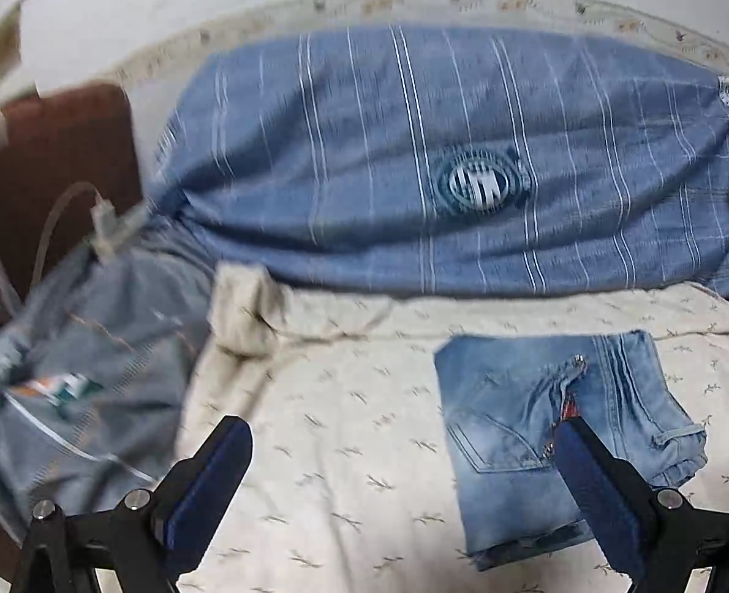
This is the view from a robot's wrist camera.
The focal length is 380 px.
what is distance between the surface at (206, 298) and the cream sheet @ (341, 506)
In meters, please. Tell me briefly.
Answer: Somewhere around 0.358 m.
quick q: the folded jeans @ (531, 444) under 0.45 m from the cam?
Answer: Yes.
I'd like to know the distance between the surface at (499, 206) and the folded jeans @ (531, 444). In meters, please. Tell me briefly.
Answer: 0.365 m
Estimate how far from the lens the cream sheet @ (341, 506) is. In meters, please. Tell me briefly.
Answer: Depth: 0.291 m.
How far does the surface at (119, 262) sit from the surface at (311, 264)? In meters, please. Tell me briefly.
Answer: Approximately 0.318 m.
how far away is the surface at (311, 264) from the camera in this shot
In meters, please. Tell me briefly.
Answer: It's roughly 0.551 m from the lens.
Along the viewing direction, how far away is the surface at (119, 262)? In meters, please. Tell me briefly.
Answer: It's 0.507 m away.
